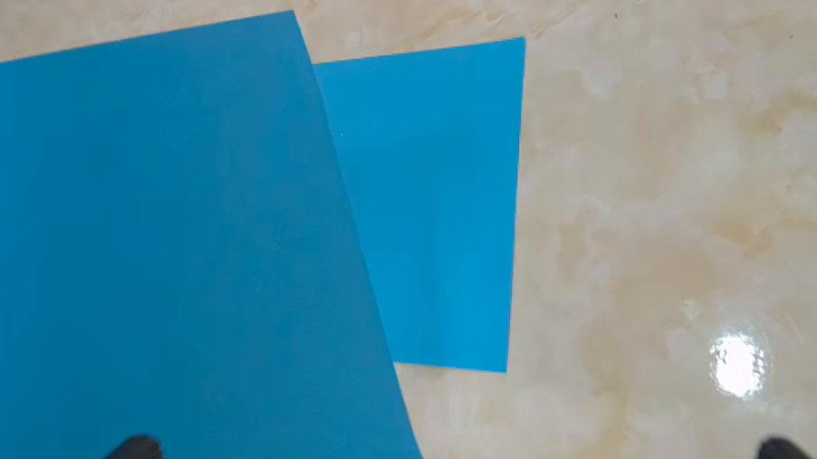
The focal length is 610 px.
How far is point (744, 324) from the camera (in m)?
0.292
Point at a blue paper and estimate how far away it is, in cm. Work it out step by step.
Pixel: (426, 109)
Edge pixels: (419, 52), (460, 367)
Apparent size = √((460 − 419)² + (367 − 52)²) = 318 px
Physical size ≈ 19.6 cm
Depth = focal length × physical size ÷ apparent size = 610 × 19.6 ÷ 318 = 37.6 cm
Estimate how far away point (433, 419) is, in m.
0.329
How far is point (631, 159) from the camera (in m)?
0.342
